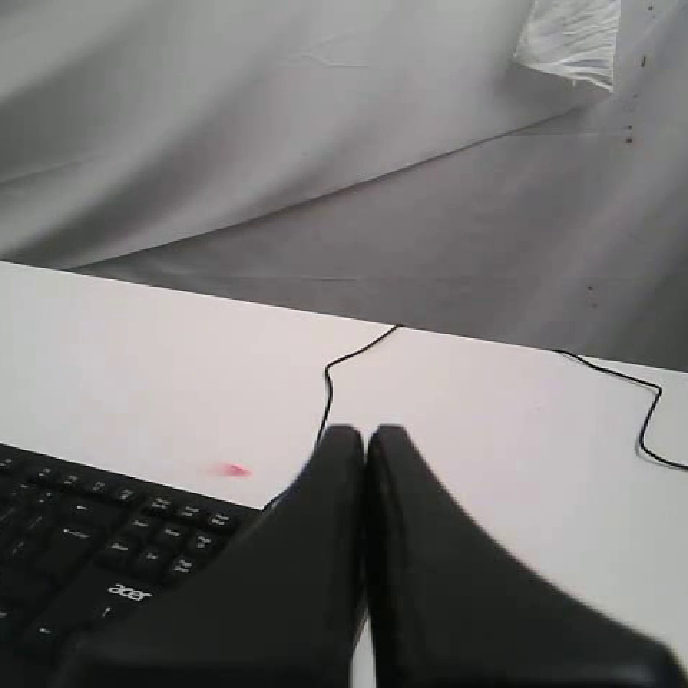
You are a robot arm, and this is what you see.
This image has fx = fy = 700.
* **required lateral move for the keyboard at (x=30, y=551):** Left
